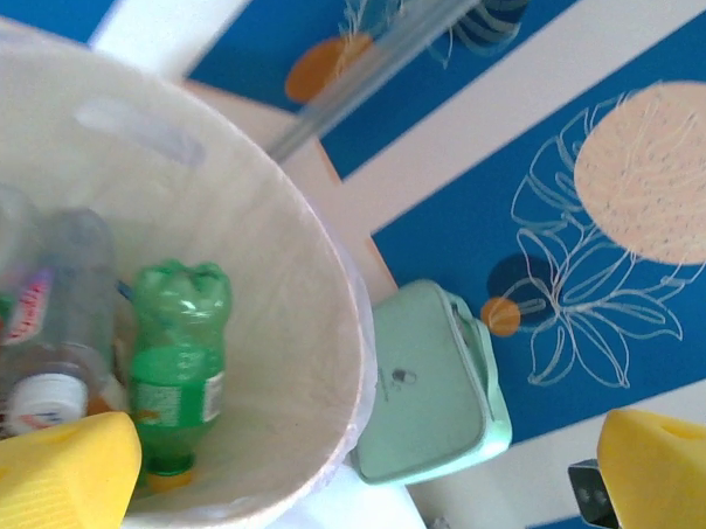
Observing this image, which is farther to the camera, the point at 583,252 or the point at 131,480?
the point at 583,252

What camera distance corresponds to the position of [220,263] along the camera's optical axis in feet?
1.257

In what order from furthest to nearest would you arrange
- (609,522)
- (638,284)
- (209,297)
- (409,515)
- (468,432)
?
(409,515)
(638,284)
(468,432)
(609,522)
(209,297)

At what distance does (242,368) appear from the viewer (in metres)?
0.378

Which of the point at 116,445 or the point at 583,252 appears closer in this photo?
the point at 116,445

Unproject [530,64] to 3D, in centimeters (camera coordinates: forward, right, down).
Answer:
(66.5, 25.9, -29.3)

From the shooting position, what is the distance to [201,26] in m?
0.549

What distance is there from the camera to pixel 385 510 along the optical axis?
683 mm

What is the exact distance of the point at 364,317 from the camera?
0.322m

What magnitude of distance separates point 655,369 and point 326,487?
476 millimetres

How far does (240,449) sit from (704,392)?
0.606 meters

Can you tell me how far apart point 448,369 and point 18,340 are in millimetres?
497

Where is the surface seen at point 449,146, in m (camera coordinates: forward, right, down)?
(0.735, 0.155, -0.189)

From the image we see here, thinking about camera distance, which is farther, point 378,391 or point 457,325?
point 378,391

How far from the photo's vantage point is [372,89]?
0.788 meters

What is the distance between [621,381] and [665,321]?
0.335ft

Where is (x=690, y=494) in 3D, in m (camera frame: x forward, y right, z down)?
(0.067, 0.051, 0.035)

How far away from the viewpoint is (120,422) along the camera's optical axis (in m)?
0.089

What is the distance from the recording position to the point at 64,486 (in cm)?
7.4

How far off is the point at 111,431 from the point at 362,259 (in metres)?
0.742

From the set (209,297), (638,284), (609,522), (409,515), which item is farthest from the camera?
(409,515)

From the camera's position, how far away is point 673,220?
0.594 m
